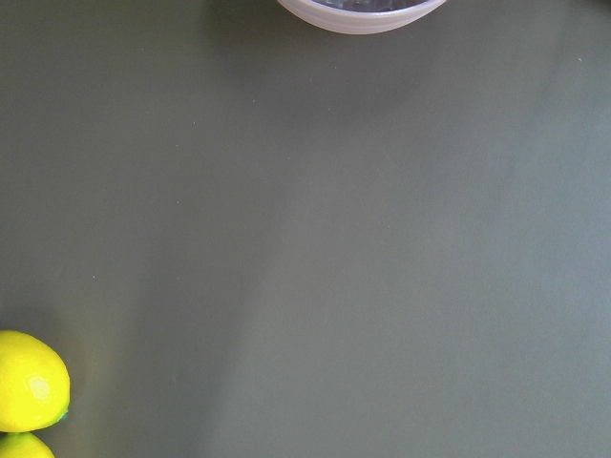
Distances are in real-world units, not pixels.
> What distance separates the spot at pixel (423, 418) from the spot at pixel (515, 21)? Tell me briefly.
Around 35 centimetres.
> The spot at pixel (519, 317) is how far from the camera? Tell me briefly.
Somewhere near 38 centimetres.
> Estimate the distance between the camera and the spot at pixel (469, 282). Tell me briefly.
38 centimetres or so.
> camera to the spot at pixel (36, 133) distance pls
Tell me briefly.
Close to 37 centimetres.
> Let me check the distance from the spot at pixel (36, 133) to the spot at pixel (227, 214). Answer in a sentence.
I'd say 18 centimetres.
> From the camera, how far is the spot at pixel (515, 21)? Answer in a sentence.
That's 38 centimetres.
> please estimate depth for the spot at pixel (256, 333)
Tell me briefly.
37 centimetres or so.
> Let me know the depth of the spot at pixel (423, 418). Tell me briefly.
37 centimetres or so.
